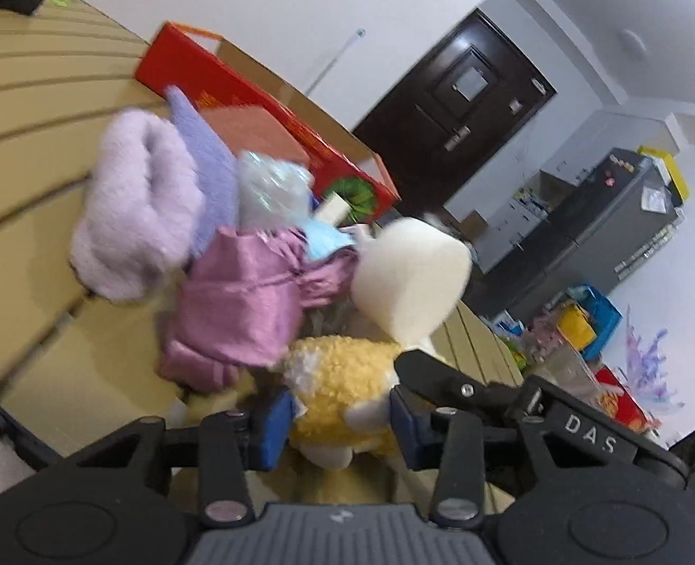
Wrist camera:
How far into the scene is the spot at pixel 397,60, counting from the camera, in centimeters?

Estimated at 139.6 cm.

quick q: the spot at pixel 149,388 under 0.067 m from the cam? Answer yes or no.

No

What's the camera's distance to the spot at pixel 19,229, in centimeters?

About 12.8 cm.

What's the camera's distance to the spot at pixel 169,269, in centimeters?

Somewhere near 14.0 cm.

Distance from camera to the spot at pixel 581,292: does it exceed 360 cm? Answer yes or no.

No

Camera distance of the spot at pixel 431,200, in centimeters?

Maybe 385.0 cm.

